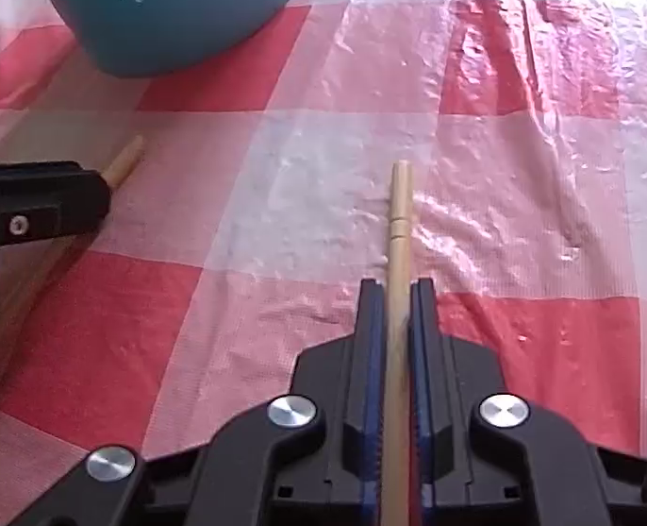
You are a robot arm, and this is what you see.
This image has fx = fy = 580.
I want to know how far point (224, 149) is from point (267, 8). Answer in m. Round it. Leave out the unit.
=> 0.06
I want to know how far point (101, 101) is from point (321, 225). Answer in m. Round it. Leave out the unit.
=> 0.11
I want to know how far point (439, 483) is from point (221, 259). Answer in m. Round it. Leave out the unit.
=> 0.09
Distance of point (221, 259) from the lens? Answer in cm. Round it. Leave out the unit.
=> 15
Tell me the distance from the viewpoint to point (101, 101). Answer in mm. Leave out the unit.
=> 204
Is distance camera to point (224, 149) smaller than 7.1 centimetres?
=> No
